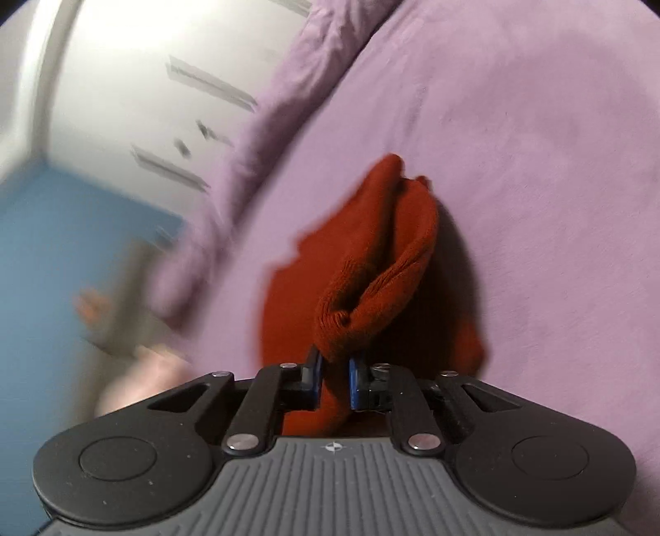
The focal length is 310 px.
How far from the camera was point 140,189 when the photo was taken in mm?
2134

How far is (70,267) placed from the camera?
1458mm

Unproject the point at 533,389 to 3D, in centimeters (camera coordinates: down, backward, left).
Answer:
(4.8, -10.8, -8.7)

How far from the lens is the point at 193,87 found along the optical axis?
64.95 inches

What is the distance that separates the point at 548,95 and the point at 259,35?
2064 mm

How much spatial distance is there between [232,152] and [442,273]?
33.71 inches

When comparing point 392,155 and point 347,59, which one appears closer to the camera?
point 392,155

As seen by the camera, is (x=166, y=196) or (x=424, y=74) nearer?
(x=424, y=74)

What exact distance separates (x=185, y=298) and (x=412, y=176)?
1.140m

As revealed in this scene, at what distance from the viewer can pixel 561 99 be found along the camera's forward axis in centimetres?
12.7

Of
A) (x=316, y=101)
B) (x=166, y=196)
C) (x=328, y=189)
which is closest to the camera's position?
(x=328, y=189)

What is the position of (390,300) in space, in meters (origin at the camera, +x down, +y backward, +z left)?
(0.009, -0.125, -0.024)

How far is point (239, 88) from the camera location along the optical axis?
1.722 metres

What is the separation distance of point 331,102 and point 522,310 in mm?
648

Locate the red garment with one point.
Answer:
[371, 264]

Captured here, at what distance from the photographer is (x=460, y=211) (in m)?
0.189

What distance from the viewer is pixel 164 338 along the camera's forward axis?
146.9 cm

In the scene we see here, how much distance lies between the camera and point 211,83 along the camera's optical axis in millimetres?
1661
